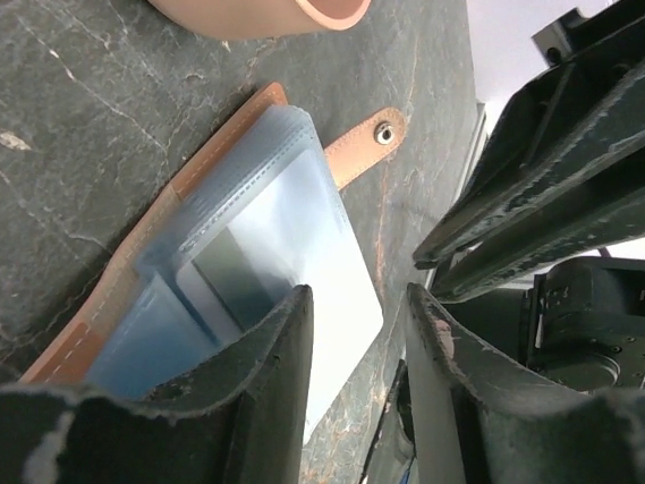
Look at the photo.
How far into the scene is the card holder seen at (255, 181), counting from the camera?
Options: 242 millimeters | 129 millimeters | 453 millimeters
129 millimeters
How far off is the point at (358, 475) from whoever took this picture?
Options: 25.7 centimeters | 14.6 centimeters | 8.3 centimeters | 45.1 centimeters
25.7 centimeters
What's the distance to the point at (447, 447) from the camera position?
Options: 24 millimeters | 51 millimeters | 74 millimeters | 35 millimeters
74 millimeters
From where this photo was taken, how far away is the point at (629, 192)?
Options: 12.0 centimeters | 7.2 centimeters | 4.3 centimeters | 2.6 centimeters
12.0 centimeters
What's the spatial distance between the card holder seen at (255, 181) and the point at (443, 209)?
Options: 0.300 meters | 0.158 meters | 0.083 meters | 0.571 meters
0.300 meters
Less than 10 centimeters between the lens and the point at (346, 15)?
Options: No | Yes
No
